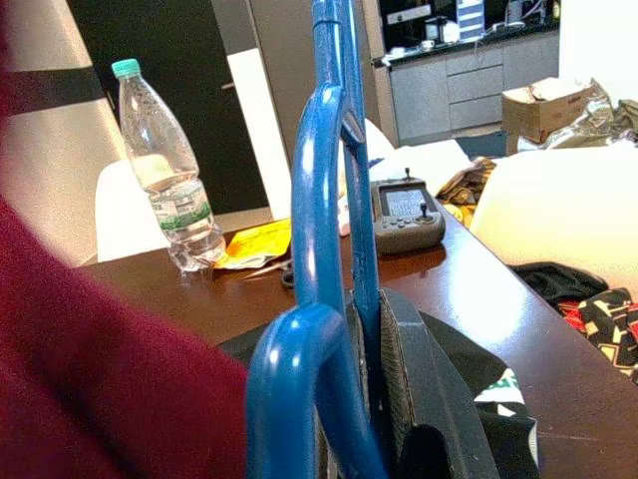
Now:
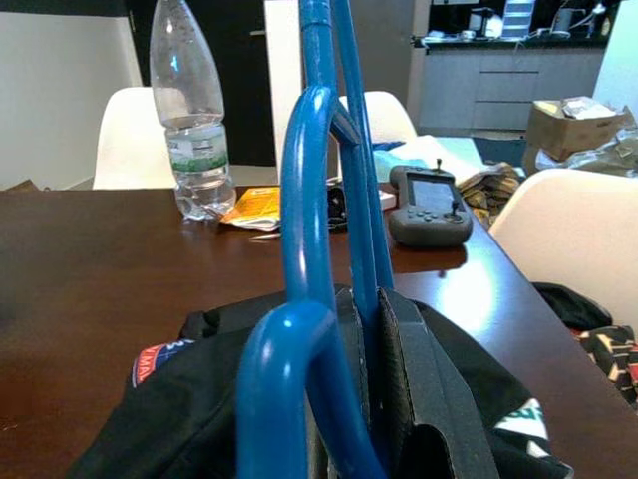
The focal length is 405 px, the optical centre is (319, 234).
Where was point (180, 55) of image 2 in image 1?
[149, 126]
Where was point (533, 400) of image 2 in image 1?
[508, 370]
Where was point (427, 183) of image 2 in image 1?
[399, 192]
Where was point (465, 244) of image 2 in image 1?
[442, 242]
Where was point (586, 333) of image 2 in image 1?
[584, 303]
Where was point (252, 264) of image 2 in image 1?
[248, 302]
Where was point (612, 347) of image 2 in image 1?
[610, 311]
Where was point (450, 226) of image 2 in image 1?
[422, 228]
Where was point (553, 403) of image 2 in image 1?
[535, 370]
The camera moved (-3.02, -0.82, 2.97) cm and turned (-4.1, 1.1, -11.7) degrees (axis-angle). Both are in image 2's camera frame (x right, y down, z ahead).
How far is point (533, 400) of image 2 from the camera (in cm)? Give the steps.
In image 1: (508, 370)
Lens distortion: small
Without the rotation = (508, 370) rotated by (4.1, -1.1, 11.7) degrees = (467, 371)
Shift in x = 467 - 533 = -66 px
Pixels from centre = 467 - 319 = 148 px
Depth = (focal length * move right - pixels from centre * move ahead) / shift = (405 * (-3.02) - 148 * 2.97) / (-66) = (-1223.1 - 439.56) / (-66) = -1662.66 / (-66) = 25.2 cm
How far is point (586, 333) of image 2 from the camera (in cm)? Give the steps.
In image 1: (584, 303)
Lens distortion: small
Without the rotation = (584, 303) rotated by (4.1, -1.1, 11.7) degrees = (553, 323)
Shift in x = 553 - 586 = -33 px
Pixels from centre = 553 - 319 = 234 px
Depth = (focal length * move right - pixels from centre * move ahead) / shift = (405 * (-3.02) - 234 * 2.97) / (-33) = (-1223.1 - 694.98) / (-33) = -1918.08 / (-33) = 58.1 cm
